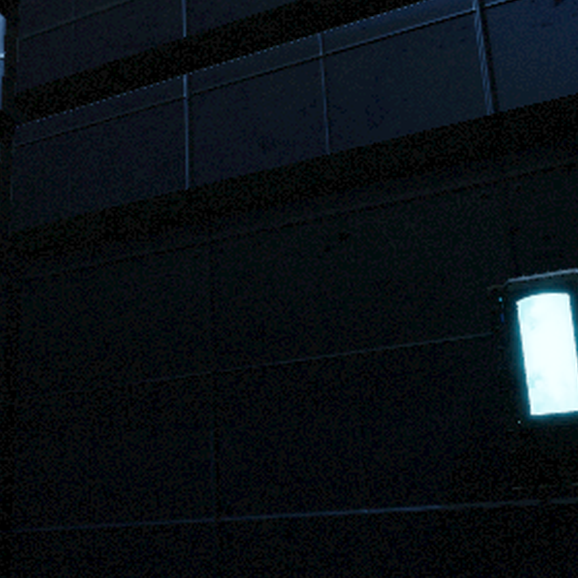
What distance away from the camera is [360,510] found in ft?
9.56

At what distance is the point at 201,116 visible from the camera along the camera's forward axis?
3.66 metres

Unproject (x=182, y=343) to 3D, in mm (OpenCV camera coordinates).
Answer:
(-567, 308, 3496)

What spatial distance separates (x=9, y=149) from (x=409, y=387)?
119 inches

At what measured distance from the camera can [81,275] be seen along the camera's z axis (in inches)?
152

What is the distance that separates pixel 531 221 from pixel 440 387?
855mm

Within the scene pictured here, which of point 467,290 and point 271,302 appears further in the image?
point 271,302

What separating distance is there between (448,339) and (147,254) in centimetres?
173

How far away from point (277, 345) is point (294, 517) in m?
0.85

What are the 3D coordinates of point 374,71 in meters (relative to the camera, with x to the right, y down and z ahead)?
(0.41, -1.02, 3.40)

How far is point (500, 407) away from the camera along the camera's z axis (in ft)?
9.46

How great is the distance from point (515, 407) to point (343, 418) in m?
0.76

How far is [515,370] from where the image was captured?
2789 mm

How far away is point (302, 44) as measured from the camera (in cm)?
360

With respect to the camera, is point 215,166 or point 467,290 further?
point 215,166

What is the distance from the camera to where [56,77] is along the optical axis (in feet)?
13.5

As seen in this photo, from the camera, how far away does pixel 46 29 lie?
427cm

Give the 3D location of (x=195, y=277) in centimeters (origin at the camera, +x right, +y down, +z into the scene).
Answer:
(-51, -4, 361)

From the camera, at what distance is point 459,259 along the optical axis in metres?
3.17

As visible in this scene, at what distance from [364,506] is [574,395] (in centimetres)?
101
